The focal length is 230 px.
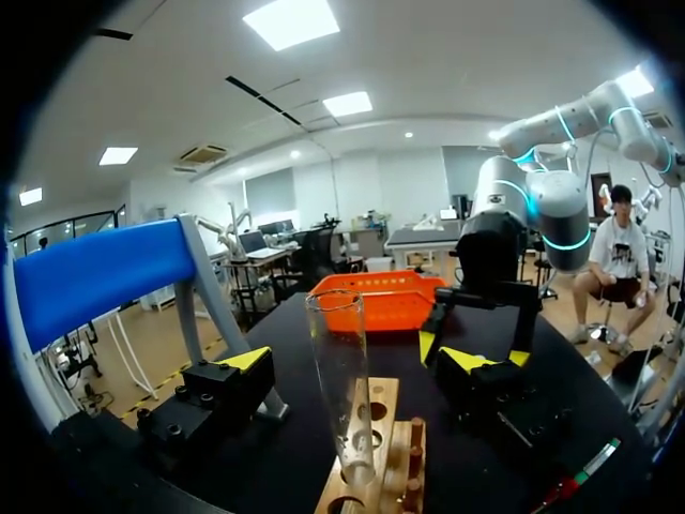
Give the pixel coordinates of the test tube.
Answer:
[340,387]

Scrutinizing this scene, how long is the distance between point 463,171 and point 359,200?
2.547 meters

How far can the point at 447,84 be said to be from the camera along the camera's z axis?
1.966 meters

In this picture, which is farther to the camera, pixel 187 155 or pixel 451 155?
pixel 451 155

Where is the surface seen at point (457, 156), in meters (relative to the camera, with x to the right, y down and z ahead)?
(2.366, -2.554, 4.380)

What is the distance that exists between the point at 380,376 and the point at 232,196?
6.304m

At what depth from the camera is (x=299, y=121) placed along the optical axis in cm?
290.1

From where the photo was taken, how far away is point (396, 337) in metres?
0.426

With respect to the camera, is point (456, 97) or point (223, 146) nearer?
point (456, 97)

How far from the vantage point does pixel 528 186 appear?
270 millimetres

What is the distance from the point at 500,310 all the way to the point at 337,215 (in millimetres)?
4895

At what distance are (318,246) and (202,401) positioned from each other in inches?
84.60

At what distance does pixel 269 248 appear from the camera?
2.355m

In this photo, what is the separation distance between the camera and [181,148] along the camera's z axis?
245.4cm

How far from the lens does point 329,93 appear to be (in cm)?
221.5

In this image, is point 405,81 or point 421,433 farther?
point 405,81

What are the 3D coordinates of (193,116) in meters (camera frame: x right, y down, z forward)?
(-1.981, -1.875, 1.785)

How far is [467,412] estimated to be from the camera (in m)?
0.065
